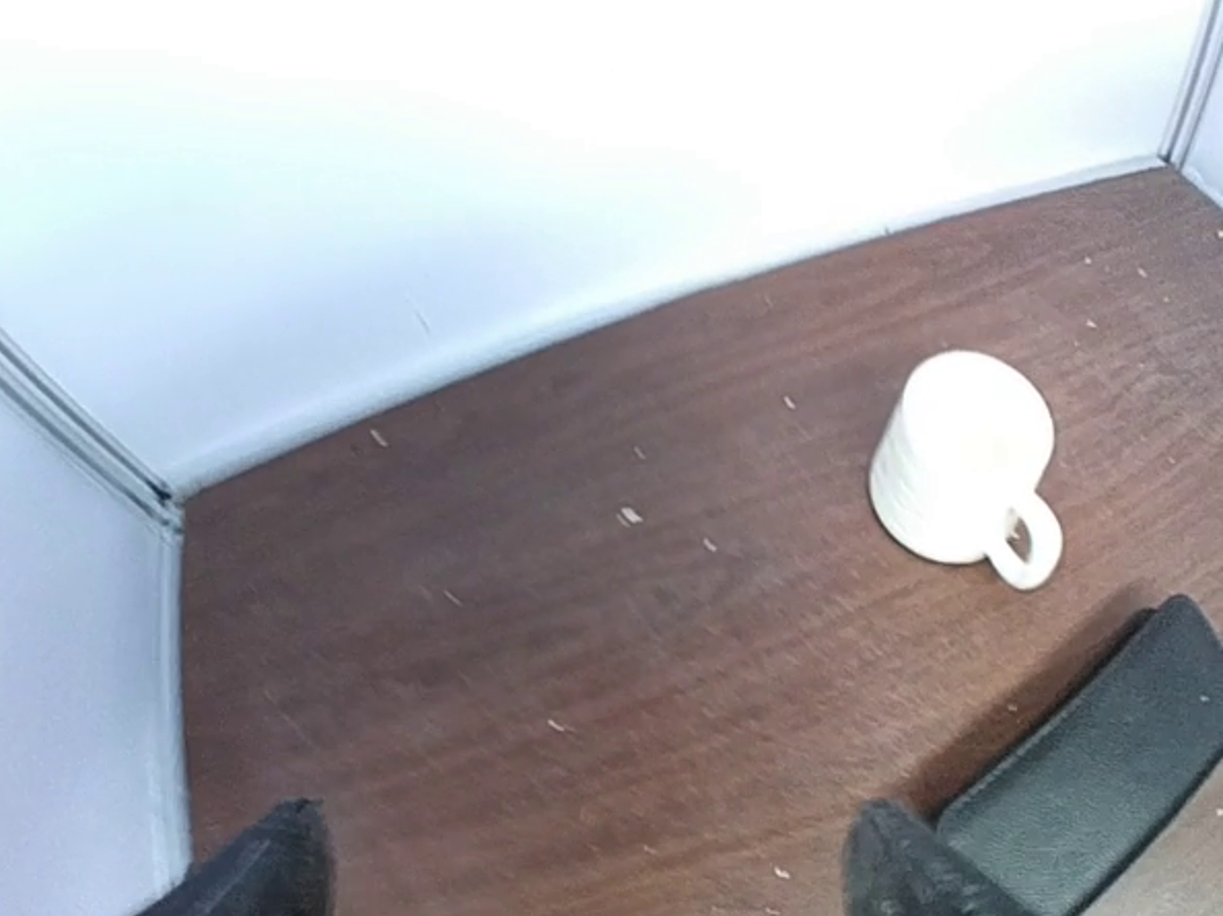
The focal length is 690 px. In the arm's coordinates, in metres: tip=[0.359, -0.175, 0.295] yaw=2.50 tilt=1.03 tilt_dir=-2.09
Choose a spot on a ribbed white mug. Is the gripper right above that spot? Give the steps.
Ribbed white mug: at (964, 451)
Spot straight below the gripper: (691, 882)
Offset right in the image: about 0.167 m
Offset up in the image: about 0.196 m
Image right, in the arm's axes = (cos(yaw), sin(yaw)) = (cos(2.50), sin(2.50)) = (-0.801, 0.598)
Image up, in the arm's axes = (-sin(yaw), cos(yaw)) = (-0.598, -0.801)
Move = offset right * image right + offset up * image up = 0.167 * (-0.801, 0.598) + 0.196 * (-0.598, -0.801) = (-0.251, -0.057) m
Goal = tip + move = (0.359, -0.175) + (-0.251, -0.057) = (0.108, -0.232) m
Length of the move = sqrt((-0.251)^2 + (-0.057)^2) = 0.257 m
Lined up (within 0.02 m)? 0.257 >= 0.02, so no
